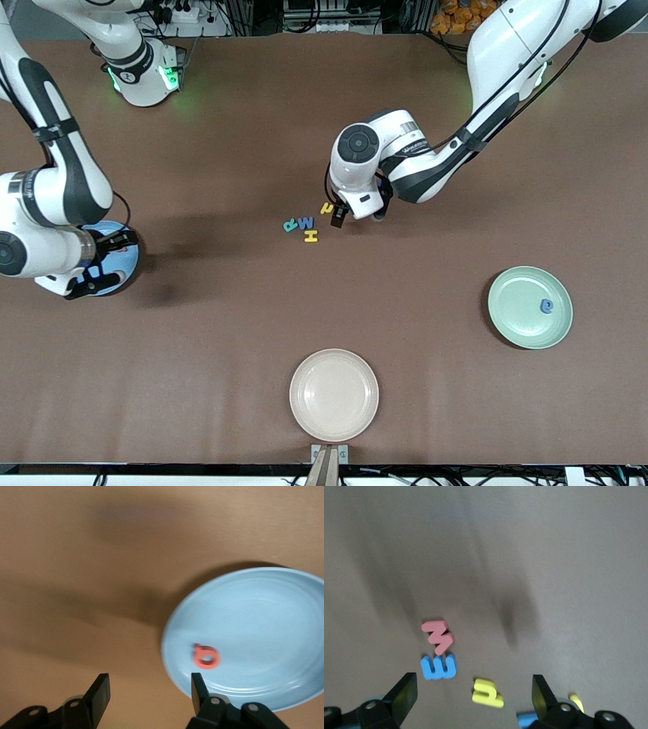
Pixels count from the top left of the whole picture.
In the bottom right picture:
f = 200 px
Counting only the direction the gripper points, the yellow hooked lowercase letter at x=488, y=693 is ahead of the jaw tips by 4cm.
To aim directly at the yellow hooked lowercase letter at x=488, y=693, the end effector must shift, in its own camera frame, down.
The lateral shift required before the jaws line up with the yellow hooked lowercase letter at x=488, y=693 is 1cm right.
